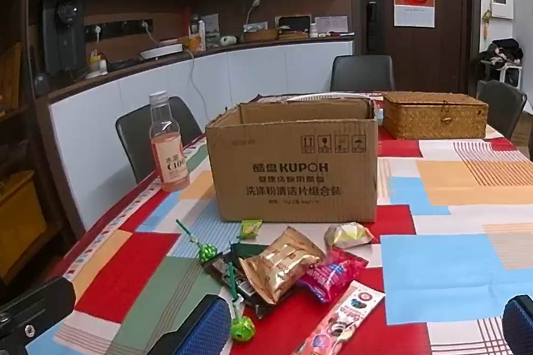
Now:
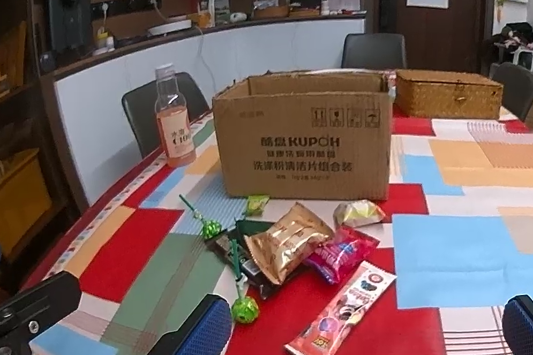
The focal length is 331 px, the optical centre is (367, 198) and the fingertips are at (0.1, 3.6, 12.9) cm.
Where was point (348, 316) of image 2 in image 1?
[339, 333]
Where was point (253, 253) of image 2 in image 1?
[248, 275]
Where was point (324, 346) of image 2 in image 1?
out of view
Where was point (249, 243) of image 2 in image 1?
[244, 265]
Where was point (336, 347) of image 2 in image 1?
out of view
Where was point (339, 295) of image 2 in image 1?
[331, 313]
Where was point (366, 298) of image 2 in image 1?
[356, 315]
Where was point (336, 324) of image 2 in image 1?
[328, 340]
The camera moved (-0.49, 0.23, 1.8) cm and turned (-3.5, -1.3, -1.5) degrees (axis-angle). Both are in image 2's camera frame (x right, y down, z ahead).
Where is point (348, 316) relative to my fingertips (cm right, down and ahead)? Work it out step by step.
Same point in image 1: (339, 333)
Lens distortion: small
Corrected for the turn = (339, 333) rotated by (3.5, 1.3, 1.5) degrees = (344, 309)
Shift in y = 309 - 316 = -7 px, too small to triangulate
Depth: about 27.7 cm
Right of the camera: about -1.7 cm
Down from the camera: about 10.3 cm
Offset = (right, down, depth) - fingertips = (-1.7, 10.3, 27.7) - (0.1, 3.6, 12.9) = (-1.8, 6.7, 14.8) cm
Between the fingers? no
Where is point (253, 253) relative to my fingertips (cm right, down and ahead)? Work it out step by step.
Same point in image 1: (248, 275)
Lens distortion: small
Corrected for the turn = (248, 275) rotated by (3.5, 1.3, 1.5) degrees = (256, 250)
Shift in x = 256 - 253 = 3 px, too small to triangulate
Depth: about 31.5 cm
Right of the camera: about -11.5 cm
Down from the camera: about 5.5 cm
Offset = (right, down, depth) - fingertips = (-11.5, 5.5, 31.5) - (0.1, 3.6, 12.9) = (-11.6, 1.9, 18.6) cm
Between the fingers? no
